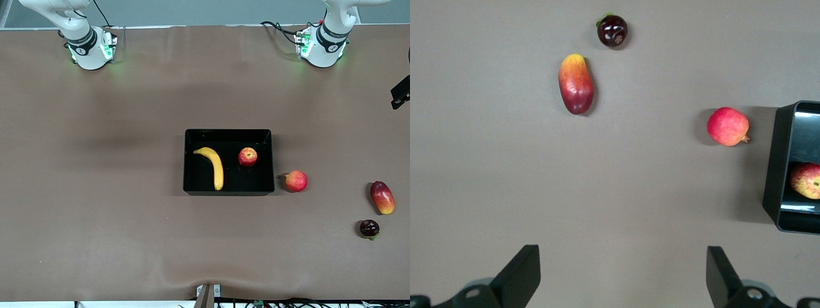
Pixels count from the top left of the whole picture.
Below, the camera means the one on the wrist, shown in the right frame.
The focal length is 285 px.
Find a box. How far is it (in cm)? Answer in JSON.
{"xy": [777, 166], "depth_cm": 56.0}
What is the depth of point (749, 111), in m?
0.600
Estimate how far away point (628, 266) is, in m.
0.668
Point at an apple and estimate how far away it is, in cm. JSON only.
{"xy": [813, 182], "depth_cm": 54.2}
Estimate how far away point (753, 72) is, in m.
0.588
